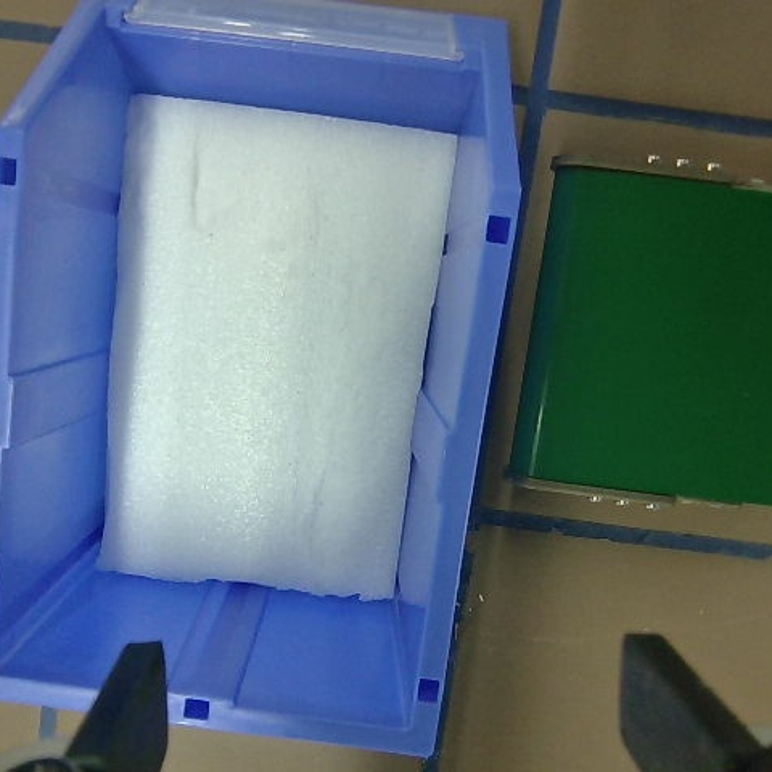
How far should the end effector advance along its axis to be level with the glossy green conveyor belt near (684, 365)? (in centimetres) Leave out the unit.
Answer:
21
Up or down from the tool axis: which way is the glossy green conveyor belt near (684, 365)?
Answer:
up
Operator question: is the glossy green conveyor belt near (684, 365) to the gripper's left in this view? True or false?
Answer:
false
